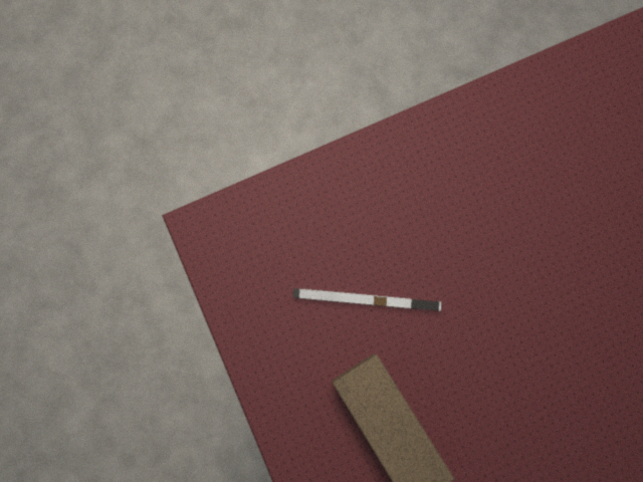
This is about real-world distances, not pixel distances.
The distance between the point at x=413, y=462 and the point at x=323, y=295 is 0.18 metres.
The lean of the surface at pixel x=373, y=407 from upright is 90 degrees.
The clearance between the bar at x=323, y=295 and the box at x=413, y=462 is 0.05 metres.
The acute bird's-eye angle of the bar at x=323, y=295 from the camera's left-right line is 5 degrees.
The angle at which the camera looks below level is 81 degrees.
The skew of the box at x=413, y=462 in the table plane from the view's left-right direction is 58 degrees.
